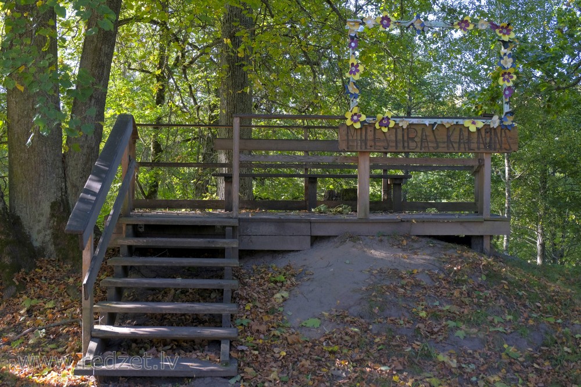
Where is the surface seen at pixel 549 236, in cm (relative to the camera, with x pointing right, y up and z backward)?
(1068, -177, -2138)

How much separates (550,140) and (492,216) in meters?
11.7

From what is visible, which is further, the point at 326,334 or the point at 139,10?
the point at 139,10

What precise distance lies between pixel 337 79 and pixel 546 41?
6192mm

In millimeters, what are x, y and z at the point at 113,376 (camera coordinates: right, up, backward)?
(-1724, -1789, -5047)

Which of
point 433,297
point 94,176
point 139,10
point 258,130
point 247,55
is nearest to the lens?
point 94,176

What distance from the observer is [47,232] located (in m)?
7.18

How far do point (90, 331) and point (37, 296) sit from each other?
1.77 metres

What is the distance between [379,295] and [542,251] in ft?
57.0

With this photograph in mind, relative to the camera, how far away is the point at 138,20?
9.73 meters

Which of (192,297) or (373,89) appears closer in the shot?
(192,297)

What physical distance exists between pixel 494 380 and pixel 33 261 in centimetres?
587

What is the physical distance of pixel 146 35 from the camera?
1245 centimetres

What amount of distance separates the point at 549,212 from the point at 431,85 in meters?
7.32

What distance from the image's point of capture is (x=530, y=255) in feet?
87.9

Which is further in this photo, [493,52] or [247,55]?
[493,52]

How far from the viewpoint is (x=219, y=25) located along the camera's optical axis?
39.4 ft

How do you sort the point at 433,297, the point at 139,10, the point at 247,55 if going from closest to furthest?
1. the point at 433,297
2. the point at 139,10
3. the point at 247,55

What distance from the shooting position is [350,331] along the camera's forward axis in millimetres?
5617

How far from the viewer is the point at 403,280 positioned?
644 centimetres

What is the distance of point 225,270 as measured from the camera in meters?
6.20

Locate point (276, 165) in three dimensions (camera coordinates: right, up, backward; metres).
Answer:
(-0.26, 0.51, -9.33)

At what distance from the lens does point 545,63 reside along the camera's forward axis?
9.98m
